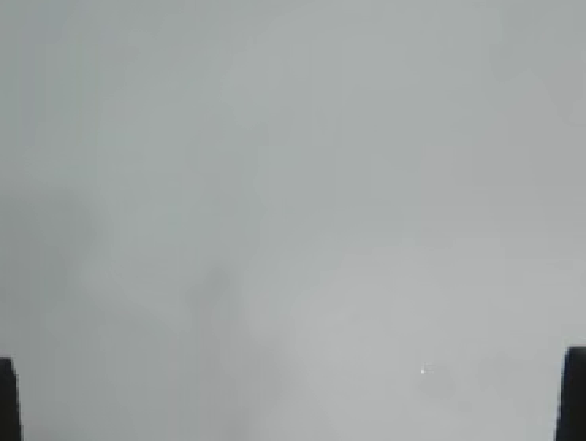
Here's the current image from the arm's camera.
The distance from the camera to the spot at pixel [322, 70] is 20.0 inches.
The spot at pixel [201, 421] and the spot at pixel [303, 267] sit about 3.8 inches from each other.
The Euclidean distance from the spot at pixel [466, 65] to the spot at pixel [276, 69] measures 4.7 inches.
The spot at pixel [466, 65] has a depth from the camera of 19.8 inches.
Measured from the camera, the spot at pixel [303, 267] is 16.6 inches away.
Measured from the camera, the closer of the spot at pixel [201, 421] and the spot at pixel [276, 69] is the spot at pixel [201, 421].
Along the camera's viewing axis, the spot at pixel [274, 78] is 19.9 inches out.
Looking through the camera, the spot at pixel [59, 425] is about 3.9 inches away.
